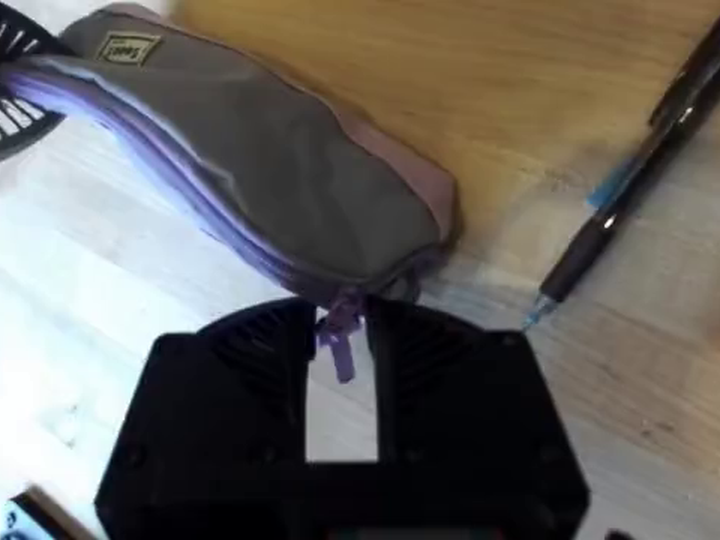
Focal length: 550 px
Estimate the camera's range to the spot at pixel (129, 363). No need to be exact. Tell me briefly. About 337 millimeters from the camera.
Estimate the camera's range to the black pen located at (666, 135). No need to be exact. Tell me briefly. About 201 millimeters from the camera.
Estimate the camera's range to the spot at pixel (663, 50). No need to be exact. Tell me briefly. About 205 millimeters from the camera.
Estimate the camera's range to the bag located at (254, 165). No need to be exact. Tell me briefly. About 205 millimeters from the camera.
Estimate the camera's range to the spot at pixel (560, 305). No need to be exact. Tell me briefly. About 228 millimeters from the camera.
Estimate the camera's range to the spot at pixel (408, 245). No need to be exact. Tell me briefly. About 217 millimeters from the camera.
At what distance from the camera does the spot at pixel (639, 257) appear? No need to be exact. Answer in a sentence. That's 214 millimeters.
